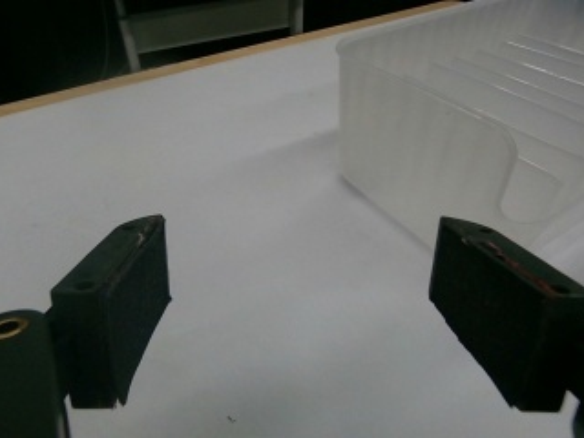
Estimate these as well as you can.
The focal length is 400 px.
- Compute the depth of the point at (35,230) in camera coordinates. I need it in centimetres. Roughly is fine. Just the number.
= 24
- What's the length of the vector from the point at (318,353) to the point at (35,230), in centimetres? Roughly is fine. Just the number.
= 19
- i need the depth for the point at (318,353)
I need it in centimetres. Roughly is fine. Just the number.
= 19
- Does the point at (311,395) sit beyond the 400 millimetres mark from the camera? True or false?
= False
